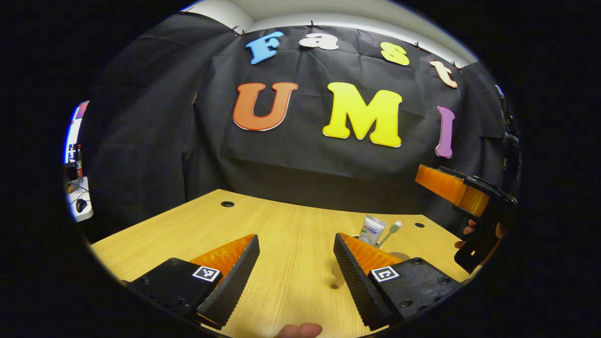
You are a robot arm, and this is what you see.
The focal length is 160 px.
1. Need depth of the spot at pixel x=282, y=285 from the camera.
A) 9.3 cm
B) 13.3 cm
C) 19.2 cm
C
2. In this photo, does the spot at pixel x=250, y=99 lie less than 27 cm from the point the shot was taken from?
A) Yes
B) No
B
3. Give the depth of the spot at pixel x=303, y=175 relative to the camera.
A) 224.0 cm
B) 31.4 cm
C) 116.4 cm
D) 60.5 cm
D
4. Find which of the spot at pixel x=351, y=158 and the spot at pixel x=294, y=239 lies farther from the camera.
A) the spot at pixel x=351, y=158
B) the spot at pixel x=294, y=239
A
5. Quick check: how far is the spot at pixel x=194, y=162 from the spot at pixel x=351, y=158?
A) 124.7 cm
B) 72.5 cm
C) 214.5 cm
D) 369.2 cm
B
